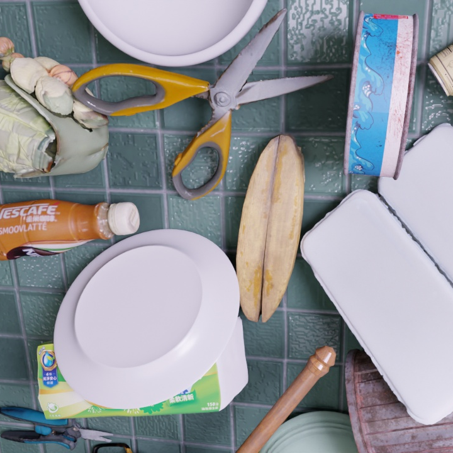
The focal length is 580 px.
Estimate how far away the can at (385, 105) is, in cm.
46.7
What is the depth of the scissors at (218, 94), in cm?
51.4
